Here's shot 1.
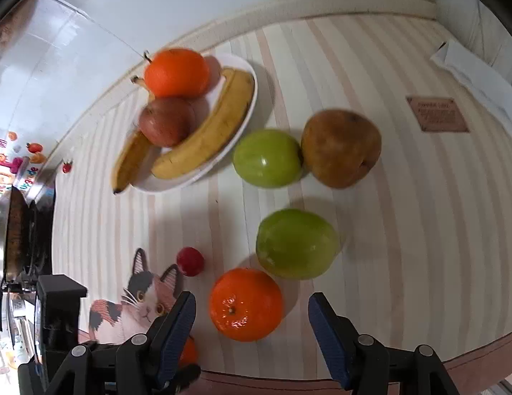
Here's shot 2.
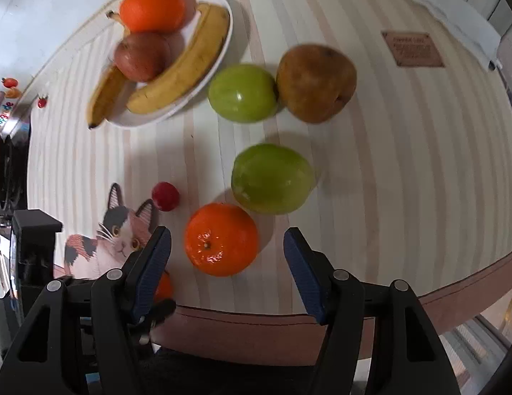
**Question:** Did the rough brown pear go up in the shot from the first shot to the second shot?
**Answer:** Yes.

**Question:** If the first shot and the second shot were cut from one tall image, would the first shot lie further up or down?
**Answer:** Up.

